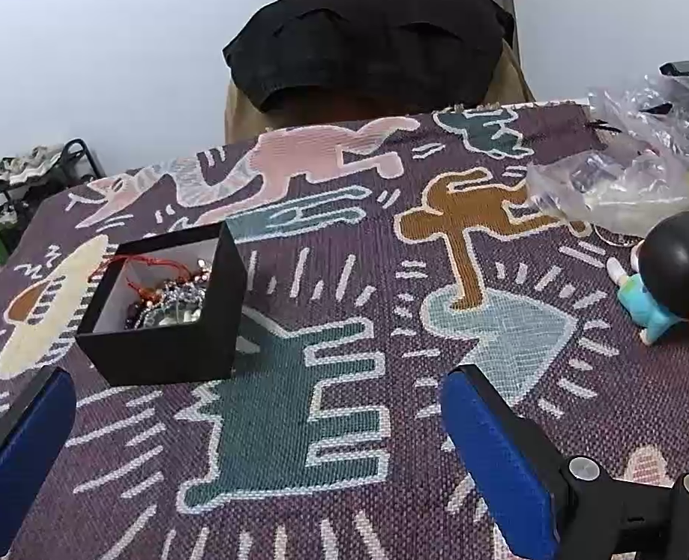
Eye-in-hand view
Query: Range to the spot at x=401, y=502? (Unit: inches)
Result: 9.1in.
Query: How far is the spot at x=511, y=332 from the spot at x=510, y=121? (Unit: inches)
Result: 12.4in.
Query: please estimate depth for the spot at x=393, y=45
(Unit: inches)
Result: 26.6in.
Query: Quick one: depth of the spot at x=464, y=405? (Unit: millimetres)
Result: 107mm.
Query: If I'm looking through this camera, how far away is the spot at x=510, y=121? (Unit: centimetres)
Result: 51.0cm.
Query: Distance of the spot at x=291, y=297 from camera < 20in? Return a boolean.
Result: True
